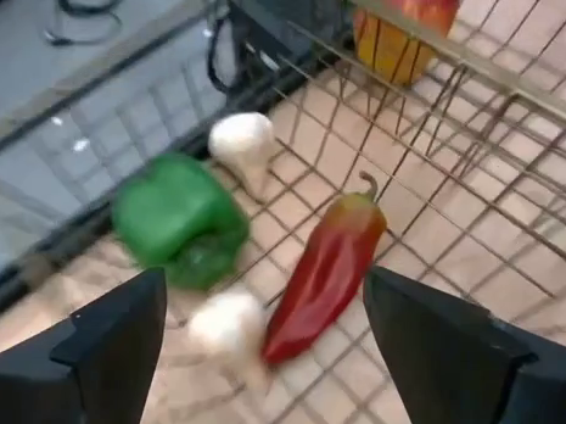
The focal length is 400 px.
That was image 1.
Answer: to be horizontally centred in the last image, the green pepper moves right.
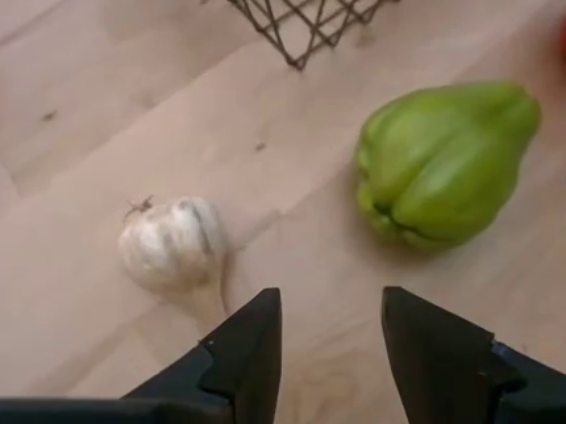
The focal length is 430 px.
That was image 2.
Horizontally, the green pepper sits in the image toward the right.
